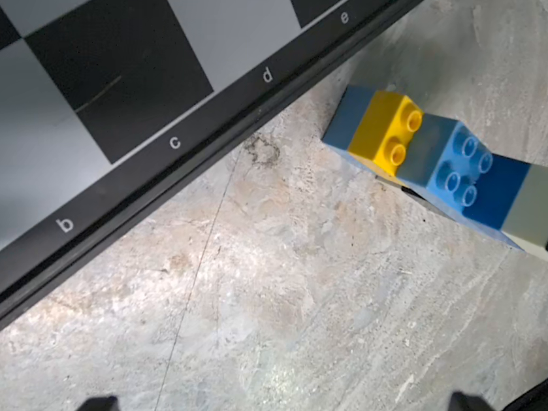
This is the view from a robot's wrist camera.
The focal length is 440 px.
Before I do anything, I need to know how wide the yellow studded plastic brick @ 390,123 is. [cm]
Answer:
2.4
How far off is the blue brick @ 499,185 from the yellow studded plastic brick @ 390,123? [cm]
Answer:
5.8
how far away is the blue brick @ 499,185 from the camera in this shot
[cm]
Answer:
20.4
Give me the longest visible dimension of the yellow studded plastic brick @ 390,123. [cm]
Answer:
3.5
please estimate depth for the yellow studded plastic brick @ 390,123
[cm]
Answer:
20.3
